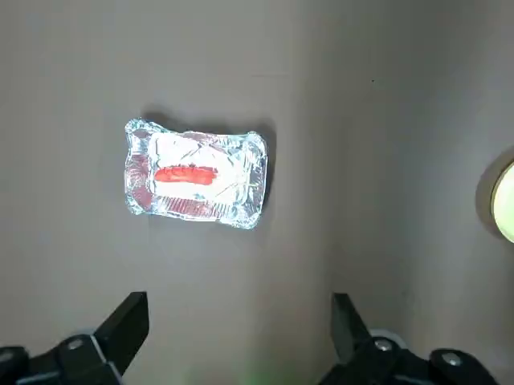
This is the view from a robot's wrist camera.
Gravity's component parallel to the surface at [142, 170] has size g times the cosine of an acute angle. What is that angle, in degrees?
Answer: 33 deg
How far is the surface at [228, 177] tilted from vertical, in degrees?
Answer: 87 deg
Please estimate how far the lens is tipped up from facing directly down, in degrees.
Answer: 13 deg
